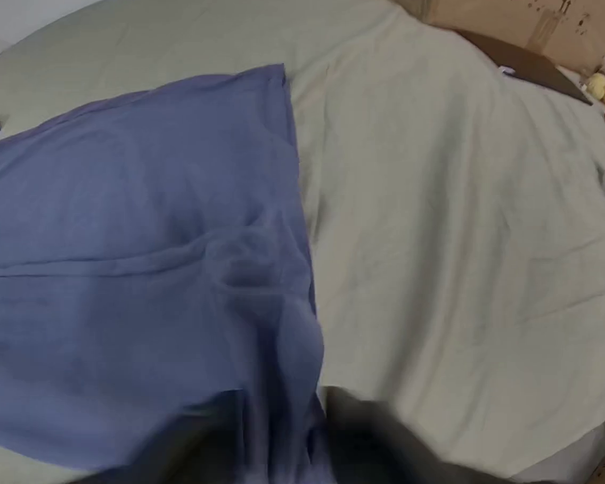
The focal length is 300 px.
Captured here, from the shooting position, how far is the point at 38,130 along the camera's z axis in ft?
0.76

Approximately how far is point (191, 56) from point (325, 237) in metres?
0.27

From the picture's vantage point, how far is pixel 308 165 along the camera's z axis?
0.720 feet

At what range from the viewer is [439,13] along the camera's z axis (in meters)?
0.43

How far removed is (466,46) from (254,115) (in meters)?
0.39

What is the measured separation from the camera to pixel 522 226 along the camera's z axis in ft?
0.70

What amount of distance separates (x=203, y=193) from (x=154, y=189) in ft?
0.16

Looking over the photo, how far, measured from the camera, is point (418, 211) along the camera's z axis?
0.21m

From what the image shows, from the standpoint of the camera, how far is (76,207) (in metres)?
0.22

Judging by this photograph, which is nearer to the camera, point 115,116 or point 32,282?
point 32,282

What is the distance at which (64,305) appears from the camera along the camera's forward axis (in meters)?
0.19

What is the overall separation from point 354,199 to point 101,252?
0.668 feet

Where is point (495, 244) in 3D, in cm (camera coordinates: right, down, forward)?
(14.6, 0.0, 20.1)

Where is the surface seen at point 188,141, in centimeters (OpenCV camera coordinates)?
(-8.9, -8.0, 22.1)

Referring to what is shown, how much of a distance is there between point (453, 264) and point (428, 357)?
6.5 centimetres

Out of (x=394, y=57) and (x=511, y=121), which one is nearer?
(x=511, y=121)

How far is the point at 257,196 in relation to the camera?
8.19 inches

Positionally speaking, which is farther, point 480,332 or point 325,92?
point 325,92

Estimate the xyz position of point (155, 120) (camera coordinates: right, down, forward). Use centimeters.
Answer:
(-12.6, -10.8, 23.1)

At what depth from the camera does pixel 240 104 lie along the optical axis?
0.24 metres

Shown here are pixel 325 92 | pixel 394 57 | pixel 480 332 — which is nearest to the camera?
pixel 480 332

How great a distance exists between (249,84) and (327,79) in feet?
0.25

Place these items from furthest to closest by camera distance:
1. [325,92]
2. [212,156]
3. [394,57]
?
[394,57] → [325,92] → [212,156]
